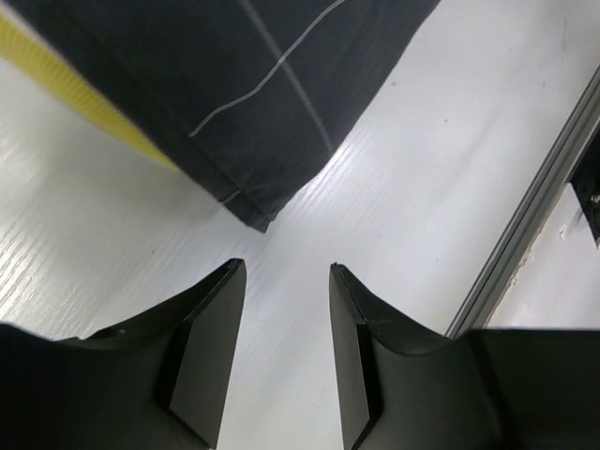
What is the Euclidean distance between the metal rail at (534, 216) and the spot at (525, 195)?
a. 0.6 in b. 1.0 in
b.

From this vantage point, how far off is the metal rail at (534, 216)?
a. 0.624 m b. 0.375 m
b.

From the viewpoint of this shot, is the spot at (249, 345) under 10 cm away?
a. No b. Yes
a.

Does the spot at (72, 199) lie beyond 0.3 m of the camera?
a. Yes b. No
b.

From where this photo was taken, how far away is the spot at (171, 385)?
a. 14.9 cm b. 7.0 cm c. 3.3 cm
b.

